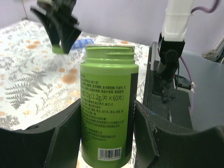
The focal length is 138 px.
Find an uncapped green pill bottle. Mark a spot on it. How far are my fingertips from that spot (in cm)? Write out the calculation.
Where the fingertips would meet: at (108, 101), depth ~ 14.9 cm
Uncapped green pill bottle: at (107, 105), depth ~ 10.0 cm
Forward = object depth - fingertip depth = 10.0 - 14.9 = -4.9 cm
Right of the fingertips ~ 0.0 cm
Down from the fingertips ~ -0.4 cm
Straight-line distance = sqrt(forward**2 + right**2 + down**2) = sqrt((-4.9)**2 + 0.0**2 + (-0.4)**2) = 4.9 cm
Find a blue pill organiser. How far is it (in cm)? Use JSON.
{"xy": [82, 43], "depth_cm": 58.7}
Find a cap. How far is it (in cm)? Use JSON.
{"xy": [58, 49], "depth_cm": 39.5}
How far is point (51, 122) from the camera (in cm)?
8.2
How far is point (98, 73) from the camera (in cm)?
9.6
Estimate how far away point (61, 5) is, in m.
0.338
